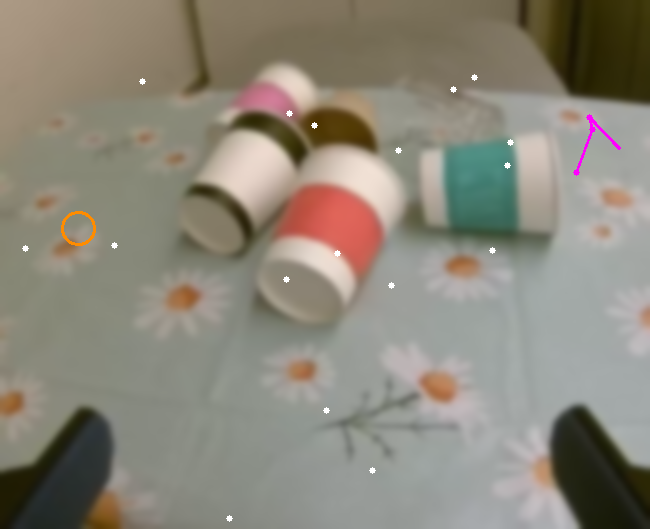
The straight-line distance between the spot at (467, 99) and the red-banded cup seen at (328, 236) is 0.189 m.
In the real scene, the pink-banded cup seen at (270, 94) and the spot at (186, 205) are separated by 0.149 m, point to point.
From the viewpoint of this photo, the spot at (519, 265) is 0.347 m away.
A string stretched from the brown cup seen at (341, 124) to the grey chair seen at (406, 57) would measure 0.447 m.
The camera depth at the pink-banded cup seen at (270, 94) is 0.457 m.
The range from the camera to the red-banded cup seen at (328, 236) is 0.300 m.
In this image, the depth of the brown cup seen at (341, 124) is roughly 0.406 m.
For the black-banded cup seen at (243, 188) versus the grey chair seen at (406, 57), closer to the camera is the black-banded cup.
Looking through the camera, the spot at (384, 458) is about 0.249 m away.
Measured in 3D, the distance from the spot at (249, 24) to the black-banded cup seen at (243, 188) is 1.447 m.
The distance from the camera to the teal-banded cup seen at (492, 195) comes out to 0.338 m.
